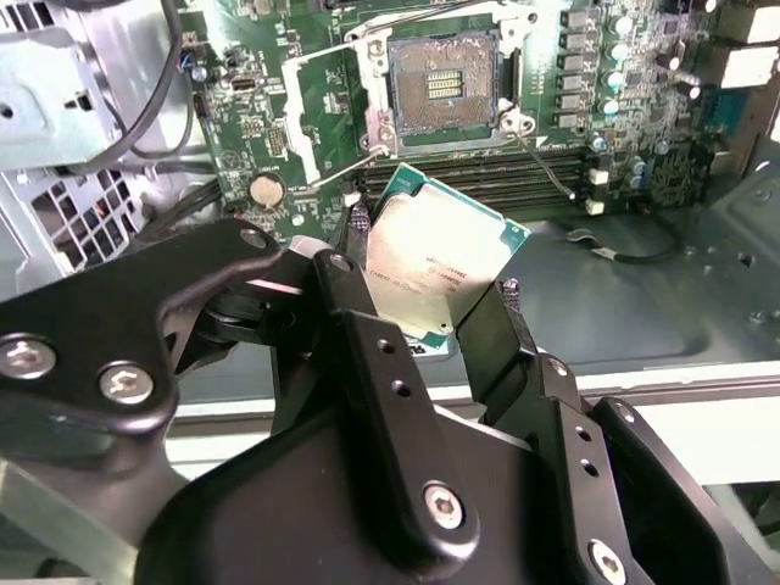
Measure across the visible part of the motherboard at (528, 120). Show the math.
Actual span ≈ 30.5 cm
Opposite edges: (200, 120), (739, 120)
Span in pixels = 739 - 200 = 539 px
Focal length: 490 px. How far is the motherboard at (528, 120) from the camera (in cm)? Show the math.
Distance = focal length × actual span / span in pixels = 490 × 30.5 / 539 = 27.7 cm
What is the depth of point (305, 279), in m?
0.115
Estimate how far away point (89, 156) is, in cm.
20.8
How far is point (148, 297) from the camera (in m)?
0.078
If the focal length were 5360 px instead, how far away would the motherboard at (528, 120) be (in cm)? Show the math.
Distance = focal length × actual span / span in pixels = 5360 × 30.5 / 539 = 303.3 cm
